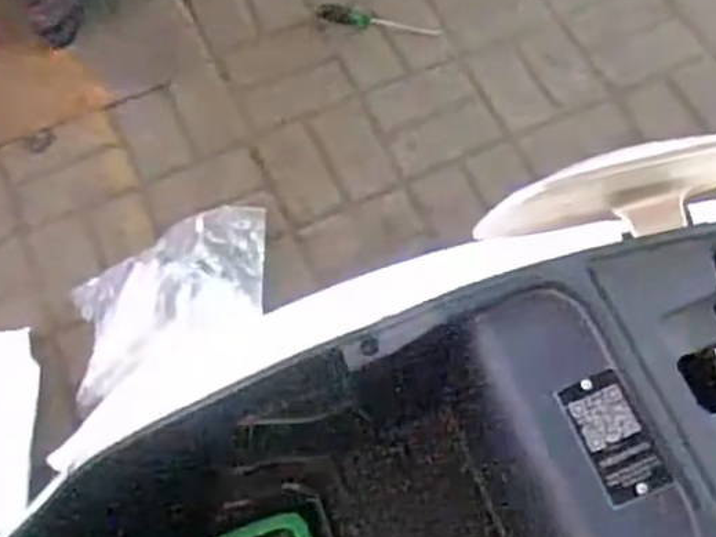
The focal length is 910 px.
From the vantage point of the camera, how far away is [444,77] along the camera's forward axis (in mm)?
1709

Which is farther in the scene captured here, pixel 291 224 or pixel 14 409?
pixel 291 224

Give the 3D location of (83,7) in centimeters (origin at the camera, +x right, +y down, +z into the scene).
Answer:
(-56.1, -53.4, 188.8)

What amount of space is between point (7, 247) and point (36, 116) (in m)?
0.424

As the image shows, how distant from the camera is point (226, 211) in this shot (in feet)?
5.152

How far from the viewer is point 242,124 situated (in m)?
1.719

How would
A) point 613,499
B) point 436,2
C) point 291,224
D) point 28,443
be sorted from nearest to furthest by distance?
point 613,499 → point 28,443 → point 291,224 → point 436,2

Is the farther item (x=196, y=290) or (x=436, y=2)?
(x=436, y=2)

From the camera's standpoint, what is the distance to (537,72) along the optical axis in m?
1.714

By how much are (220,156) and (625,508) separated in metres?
1.247

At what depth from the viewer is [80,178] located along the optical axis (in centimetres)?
162.0

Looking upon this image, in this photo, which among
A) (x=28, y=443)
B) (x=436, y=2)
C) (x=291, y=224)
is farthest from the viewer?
(x=436, y=2)

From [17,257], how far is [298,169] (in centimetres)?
50.4

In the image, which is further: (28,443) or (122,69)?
(122,69)

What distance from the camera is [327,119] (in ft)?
5.581

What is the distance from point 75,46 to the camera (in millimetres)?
1885

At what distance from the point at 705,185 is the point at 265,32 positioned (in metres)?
1.361

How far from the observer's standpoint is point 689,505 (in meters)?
0.549

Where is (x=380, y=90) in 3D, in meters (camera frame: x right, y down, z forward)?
(0.042, -0.336, 1.722)

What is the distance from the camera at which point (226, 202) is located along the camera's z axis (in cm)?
164.0

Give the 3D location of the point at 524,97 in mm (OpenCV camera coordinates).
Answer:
(314, -322, 1704)

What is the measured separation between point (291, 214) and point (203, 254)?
0.172 meters

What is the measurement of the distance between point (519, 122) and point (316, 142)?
1.240 ft
